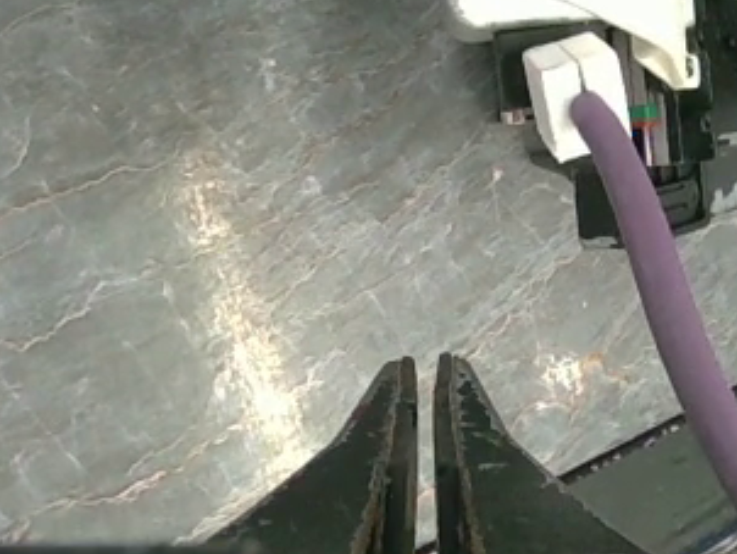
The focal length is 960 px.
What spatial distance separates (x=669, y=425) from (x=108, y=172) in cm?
25.4

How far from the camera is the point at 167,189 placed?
30.4 cm

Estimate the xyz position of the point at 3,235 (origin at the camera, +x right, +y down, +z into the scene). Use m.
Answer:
(-0.105, -0.012, 0.284)

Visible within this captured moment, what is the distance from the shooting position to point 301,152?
321mm

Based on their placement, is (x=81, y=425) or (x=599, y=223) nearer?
(x=599, y=223)

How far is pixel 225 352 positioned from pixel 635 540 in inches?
7.89

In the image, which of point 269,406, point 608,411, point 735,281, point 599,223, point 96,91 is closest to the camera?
point 599,223

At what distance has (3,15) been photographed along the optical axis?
279 millimetres

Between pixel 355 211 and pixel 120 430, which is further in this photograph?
pixel 355 211

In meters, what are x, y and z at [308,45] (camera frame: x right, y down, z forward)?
(-0.020, -0.077, 0.319)

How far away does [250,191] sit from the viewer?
1.034 feet

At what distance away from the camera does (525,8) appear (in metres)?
0.189

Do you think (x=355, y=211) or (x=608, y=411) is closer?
(x=355, y=211)

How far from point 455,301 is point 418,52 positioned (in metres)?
0.091

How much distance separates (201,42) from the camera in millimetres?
304

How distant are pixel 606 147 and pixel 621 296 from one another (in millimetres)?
209

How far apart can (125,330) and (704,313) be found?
0.802 ft

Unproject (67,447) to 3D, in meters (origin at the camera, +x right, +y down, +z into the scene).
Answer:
(-0.091, 0.052, 0.297)

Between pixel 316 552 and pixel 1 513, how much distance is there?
240mm

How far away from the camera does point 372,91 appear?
0.331 meters

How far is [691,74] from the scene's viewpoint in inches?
8.86

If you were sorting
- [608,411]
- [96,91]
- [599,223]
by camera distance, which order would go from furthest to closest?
[608,411]
[96,91]
[599,223]

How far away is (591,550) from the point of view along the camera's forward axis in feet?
0.262
